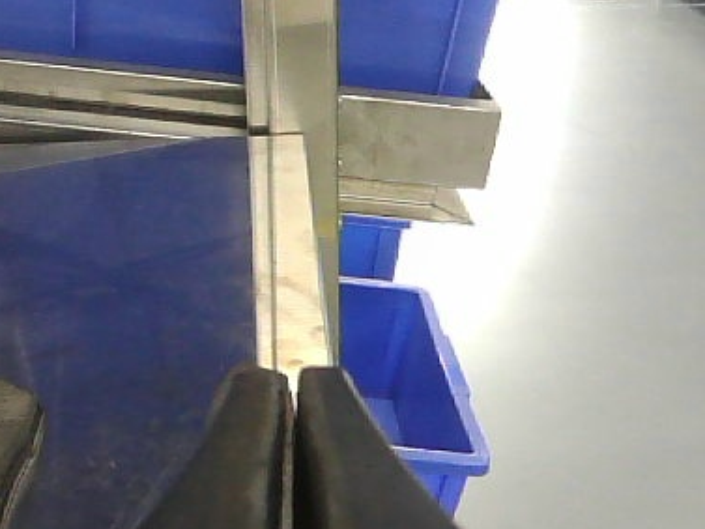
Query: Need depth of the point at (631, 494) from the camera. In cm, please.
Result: roughly 152.3cm
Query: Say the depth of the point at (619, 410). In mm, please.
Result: roughly 1700mm
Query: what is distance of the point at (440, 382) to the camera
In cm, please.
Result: roughly 115.1cm
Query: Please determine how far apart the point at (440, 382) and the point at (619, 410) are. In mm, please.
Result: roughly 668mm
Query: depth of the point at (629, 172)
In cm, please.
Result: roughly 254.1cm
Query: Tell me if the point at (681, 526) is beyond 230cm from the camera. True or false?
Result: false
